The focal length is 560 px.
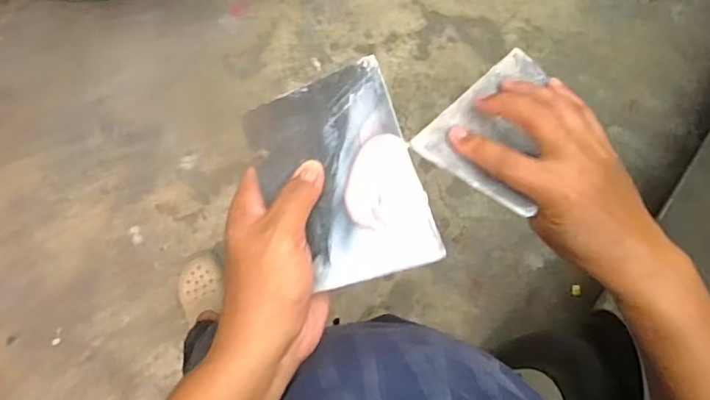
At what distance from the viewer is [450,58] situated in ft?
5.129

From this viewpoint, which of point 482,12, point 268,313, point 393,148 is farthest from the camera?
point 482,12

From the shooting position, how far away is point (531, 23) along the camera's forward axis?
5.310 ft

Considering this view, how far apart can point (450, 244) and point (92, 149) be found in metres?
0.976

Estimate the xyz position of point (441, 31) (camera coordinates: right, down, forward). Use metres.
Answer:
(0.243, -0.474, 1.582)

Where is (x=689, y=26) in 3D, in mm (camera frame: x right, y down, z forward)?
(994, -517, 1676)

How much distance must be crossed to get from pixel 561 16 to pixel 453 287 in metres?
0.830

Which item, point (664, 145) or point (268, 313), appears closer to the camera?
point (268, 313)

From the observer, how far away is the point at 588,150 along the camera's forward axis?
39.0cm

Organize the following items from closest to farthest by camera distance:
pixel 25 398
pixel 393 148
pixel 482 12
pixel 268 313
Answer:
pixel 268 313
pixel 393 148
pixel 25 398
pixel 482 12

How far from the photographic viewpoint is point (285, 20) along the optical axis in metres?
1.503

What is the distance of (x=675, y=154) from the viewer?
65.17 inches

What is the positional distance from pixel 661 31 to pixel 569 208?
5.114ft

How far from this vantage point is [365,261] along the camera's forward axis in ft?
1.125

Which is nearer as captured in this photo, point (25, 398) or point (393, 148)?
point (393, 148)

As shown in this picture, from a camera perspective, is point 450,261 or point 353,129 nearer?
point 353,129

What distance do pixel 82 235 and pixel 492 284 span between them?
1.082 metres

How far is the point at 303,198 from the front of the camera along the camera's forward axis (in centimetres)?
34.2

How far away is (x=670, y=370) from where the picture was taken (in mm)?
405

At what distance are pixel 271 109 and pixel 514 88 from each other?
0.608 ft

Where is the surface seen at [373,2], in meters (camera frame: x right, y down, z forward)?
(0.051, -0.554, 1.581)

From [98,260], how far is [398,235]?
1.305 m

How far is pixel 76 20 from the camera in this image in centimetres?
146.4
